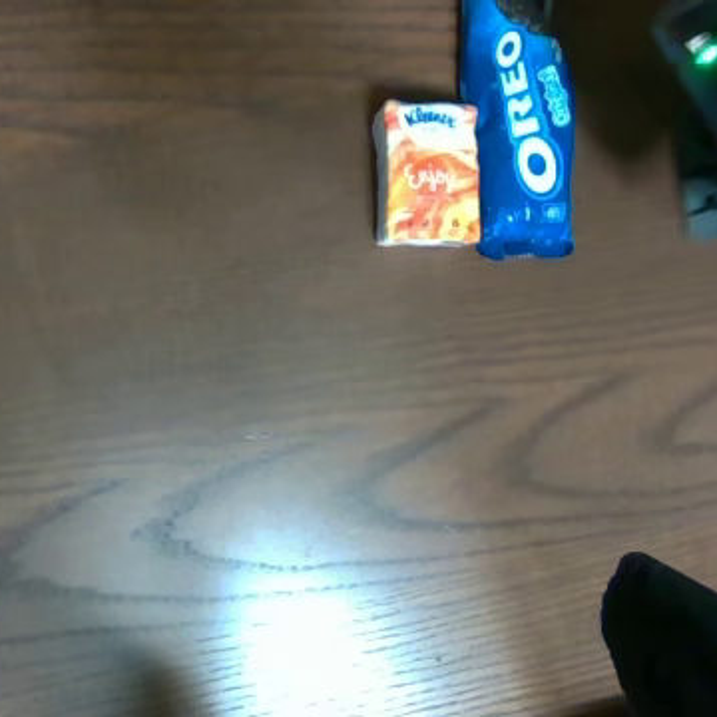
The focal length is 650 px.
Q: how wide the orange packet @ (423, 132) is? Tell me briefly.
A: Around 6 centimetres, I'd say.
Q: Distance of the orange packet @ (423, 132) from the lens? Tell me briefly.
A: Roughly 34 centimetres.
